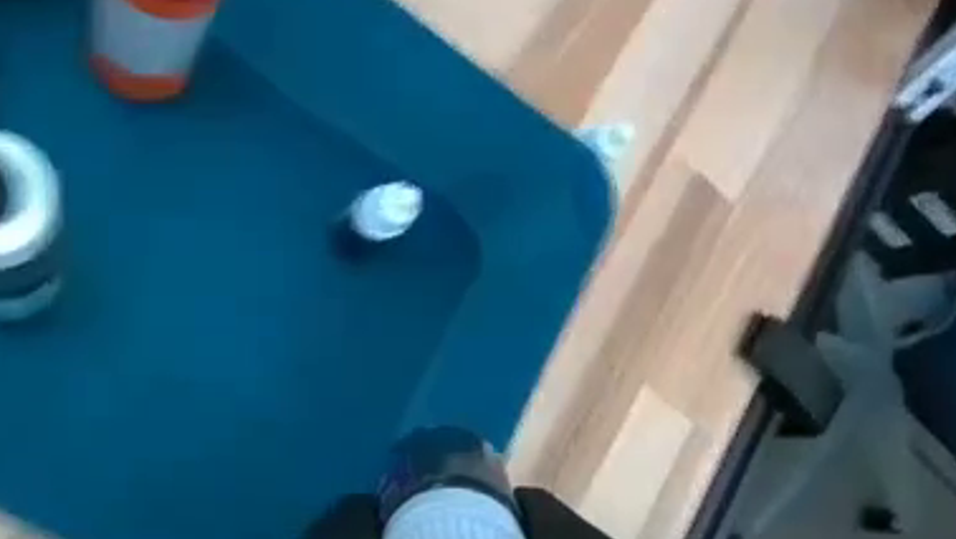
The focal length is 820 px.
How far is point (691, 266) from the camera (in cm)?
38.0
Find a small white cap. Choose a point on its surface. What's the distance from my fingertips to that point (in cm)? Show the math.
Where the fingertips would meet: at (454, 533), depth ≈ 11.0 cm
Small white cap: at (385, 208), depth ≈ 28.2 cm
Ahead = object depth - fingertip depth = 28.2 - 11.0 = 17.2 cm
Right of the fingertips ≈ -0.8 cm
Down from the fingertips ≈ -8.1 cm
Distance = √(ahead² + right² + down²) = √(17.2² + (-0.8)² + (-8.1)²) = 19.0 cm
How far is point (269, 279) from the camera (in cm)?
30.2
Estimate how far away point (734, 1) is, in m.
0.40
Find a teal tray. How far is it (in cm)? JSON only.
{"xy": [165, 418], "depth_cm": 28.5}
